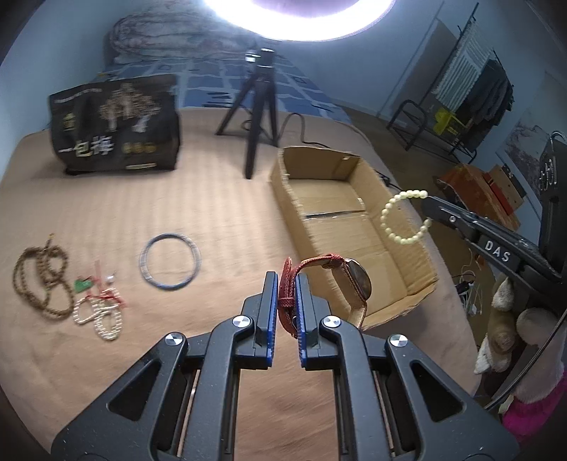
what depth is the spot at pixel 376,259 at
Report lengths in meters. Roughly is fine. Just the number. -> 0.31
Out of the spot at pixel 286,169 and the spot at pixel 287,321, which is closer in? -> spot at pixel 287,321
What is the depth value of the spot at pixel 342,264? Report lengths in meters. Roughly is fine. Just the number. -> 0.13
the depth at the spot at pixel 195,162? Report lengths in meters. Roughly is fine. Just the number. -> 0.33
What's the distance to the spot at pixel 306,203 from the camera position? Report lengths in meters. Roughly is fine. Just the number. -> 0.33
Let me know the depth of the spot at pixel 321,93. Report lengths in meters. Roughly is fine. Just the number. -> 0.78
The spot at pixel 376,259 from the spot at pixel 195,162, distance? Report lengths in meters. Roughly is fine. Just the number. -> 0.32
